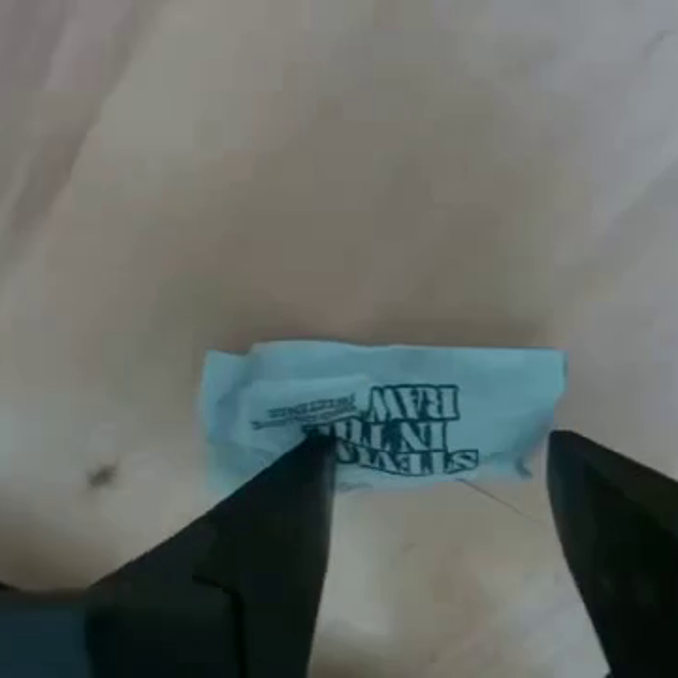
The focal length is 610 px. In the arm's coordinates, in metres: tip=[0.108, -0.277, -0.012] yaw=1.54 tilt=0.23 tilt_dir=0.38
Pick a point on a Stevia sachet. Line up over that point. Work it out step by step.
Stevia sachet: pixel (377, 411)
Going straight down, the gripper lands at: (434, 451)
Error right in the image ≈ -0.009 m
Error up in the image ≈ 0.011 m
Image right, in the arm's axes = (cos(yaw), sin(yaw)) = (cos(1.54), sin(1.54)) = (0.031, 1.000)
Image up, in the arm's axes = (-sin(yaw), cos(yaw)) = (-1.000, 0.031)
Move = error right * image right + error up * image up = -0.009 * (0.031, 1.000) + 0.011 * (-1.000, 0.031) = (-0.011, -0.009) m
Target = tip + move = (0.108, -0.277) + (-0.011, -0.009) = (0.097, -0.286) m
Length of the move = sqrt((-0.011)^2 + (-0.009)^2) = 0.014 m
Lined up before the move (within 0.02 m)? 0.014 < 0.02, so yes
